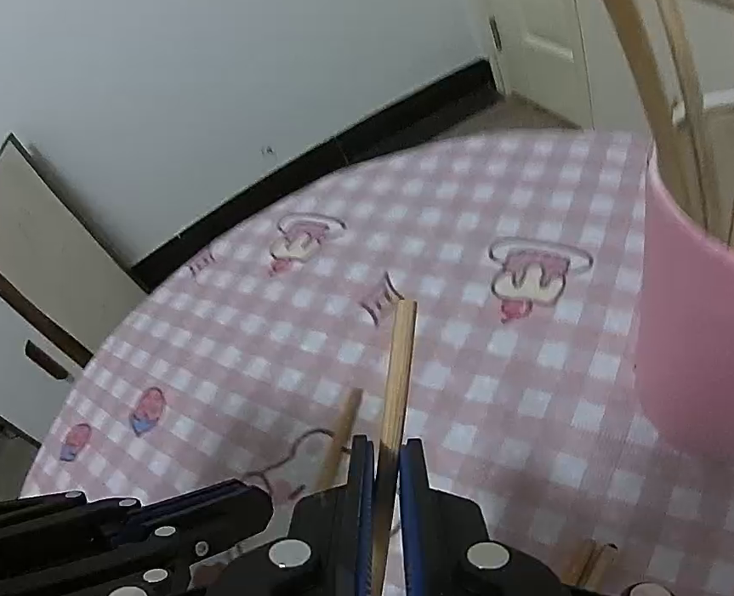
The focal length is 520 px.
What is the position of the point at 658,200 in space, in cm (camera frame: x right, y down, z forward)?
(7.2, -2.5, 11.6)

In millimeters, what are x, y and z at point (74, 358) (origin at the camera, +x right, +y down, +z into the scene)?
(-607, 118, 967)

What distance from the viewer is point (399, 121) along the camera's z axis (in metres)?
1.637

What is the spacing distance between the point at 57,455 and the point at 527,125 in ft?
4.942

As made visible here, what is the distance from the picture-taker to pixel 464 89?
1.645 meters

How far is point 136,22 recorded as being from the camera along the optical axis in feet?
3.794

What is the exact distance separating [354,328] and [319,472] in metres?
0.077

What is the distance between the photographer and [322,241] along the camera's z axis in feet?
1.059

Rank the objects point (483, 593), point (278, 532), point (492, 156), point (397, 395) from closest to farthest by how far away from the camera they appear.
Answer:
point (483, 593) → point (397, 395) → point (278, 532) → point (492, 156)

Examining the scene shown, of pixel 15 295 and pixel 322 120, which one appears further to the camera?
pixel 322 120

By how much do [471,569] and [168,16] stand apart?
57.73 inches

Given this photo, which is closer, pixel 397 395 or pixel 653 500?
pixel 397 395

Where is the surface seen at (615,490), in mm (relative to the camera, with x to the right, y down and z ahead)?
(92, 71, 170)

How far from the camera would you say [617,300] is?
8.65 inches

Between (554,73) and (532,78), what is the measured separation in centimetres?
12.1

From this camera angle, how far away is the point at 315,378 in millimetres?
257

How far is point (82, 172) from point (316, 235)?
1317 mm

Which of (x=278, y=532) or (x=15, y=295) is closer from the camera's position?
(x=278, y=532)

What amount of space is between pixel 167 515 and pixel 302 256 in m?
0.194

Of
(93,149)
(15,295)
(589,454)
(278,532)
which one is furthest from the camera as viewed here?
(93,149)

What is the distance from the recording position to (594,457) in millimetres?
181

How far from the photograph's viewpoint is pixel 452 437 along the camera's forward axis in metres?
0.210

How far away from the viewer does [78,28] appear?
109.5 centimetres
